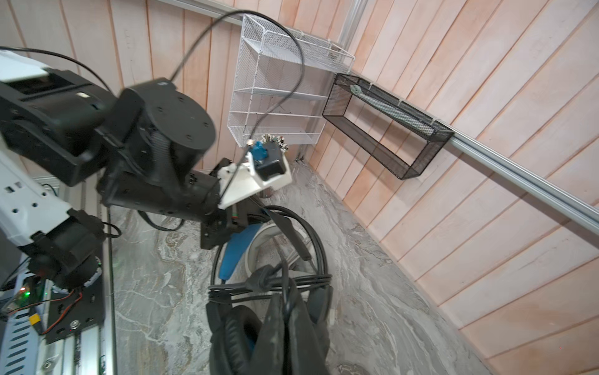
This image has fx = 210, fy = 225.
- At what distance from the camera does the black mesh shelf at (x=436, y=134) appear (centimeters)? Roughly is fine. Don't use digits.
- forty-six centimetres
